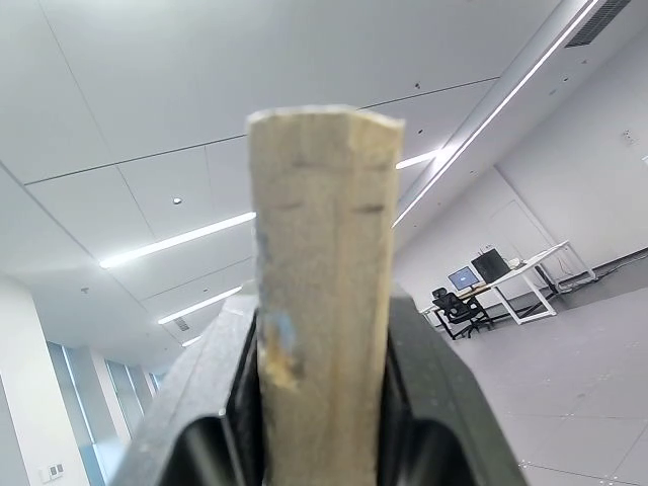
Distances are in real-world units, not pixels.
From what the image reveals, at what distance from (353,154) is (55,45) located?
1.93 meters

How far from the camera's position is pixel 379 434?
0.207 feet

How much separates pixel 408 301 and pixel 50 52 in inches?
77.15

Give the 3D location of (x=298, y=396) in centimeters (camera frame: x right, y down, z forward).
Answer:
(-0.5, 2.7, 6.1)

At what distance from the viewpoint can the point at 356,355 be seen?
6.0 centimetres

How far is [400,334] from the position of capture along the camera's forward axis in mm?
65

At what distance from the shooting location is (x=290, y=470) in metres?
0.06

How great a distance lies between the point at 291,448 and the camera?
0.06 m

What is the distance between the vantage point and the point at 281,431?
63mm

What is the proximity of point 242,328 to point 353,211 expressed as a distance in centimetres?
3.5

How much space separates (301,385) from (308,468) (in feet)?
0.06

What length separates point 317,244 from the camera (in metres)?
0.06

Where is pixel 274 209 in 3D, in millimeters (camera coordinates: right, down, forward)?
(-9, -9, 56)

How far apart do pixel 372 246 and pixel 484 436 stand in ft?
0.12

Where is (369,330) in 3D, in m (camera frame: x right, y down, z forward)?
(0.009, 0.014, 0.060)

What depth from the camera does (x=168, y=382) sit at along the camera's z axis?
0.189 feet

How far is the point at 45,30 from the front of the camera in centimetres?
123.8

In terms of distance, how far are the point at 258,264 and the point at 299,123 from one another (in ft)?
0.09
